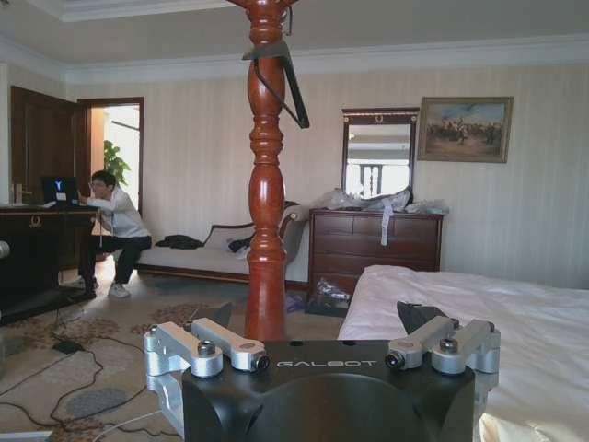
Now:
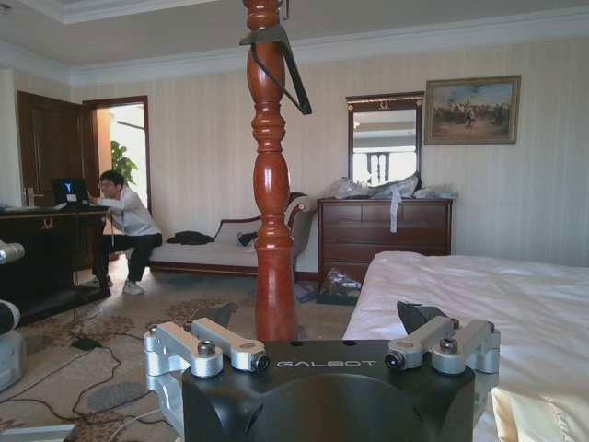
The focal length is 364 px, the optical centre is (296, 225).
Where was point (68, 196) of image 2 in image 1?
[58, 195]
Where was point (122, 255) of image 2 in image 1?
[110, 256]
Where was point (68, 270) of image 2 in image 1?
[53, 270]
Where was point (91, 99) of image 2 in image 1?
[86, 98]
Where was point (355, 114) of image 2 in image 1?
[351, 126]
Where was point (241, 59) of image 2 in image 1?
[240, 66]
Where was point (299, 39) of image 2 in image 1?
[299, 49]
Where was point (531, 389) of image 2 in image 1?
[517, 414]
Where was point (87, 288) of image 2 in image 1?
[72, 289]
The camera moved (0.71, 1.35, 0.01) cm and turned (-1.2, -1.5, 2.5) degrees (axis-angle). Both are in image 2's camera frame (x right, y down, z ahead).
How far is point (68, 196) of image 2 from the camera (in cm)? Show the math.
Match in image 1: (58, 195)
Lens distortion: small
With the camera's turn undone = (58, 195) rotated by (1.2, 1.5, -2.5) degrees = (70, 198)
Parallax in x = 70 - 68 = 2 px, too small to triangulate
Depth by eye ≈ 304.5 cm
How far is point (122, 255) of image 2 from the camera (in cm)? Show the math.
Match in image 1: (110, 256)
Lens distortion: small
With the camera's turn undone = (110, 256) rotated by (1.2, 1.5, -2.5) degrees = (124, 256)
Parallax in x = 124 - 122 = 2 px, too small to triangulate
Depth by eye ≈ 475.2 cm
